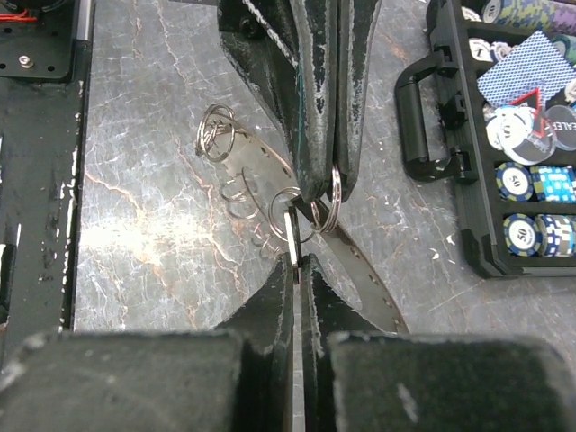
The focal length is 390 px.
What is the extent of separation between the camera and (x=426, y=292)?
1.218 feet

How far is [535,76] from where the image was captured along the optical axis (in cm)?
39.0

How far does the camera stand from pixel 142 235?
0.347 metres

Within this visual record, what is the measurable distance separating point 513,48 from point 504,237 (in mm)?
232

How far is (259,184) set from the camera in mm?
378

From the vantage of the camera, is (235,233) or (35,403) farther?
(235,233)

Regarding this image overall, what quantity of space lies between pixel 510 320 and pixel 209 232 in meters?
0.307

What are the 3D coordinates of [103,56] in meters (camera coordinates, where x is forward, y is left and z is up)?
(0.393, 0.183, 0.159)

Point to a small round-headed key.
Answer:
(290,236)

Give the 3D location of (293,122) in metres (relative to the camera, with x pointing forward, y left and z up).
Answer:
(0.114, -0.002, 0.027)

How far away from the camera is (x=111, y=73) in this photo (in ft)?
1.276

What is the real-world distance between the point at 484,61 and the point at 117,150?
37.9 centimetres

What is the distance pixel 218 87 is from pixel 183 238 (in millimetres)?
162

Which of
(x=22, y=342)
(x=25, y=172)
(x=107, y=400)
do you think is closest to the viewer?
(x=107, y=400)

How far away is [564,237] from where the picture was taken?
0.336 metres

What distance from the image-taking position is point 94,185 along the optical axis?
353mm

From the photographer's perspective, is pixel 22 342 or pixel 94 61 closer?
pixel 22 342

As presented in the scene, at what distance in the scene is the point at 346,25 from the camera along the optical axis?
0.323 feet
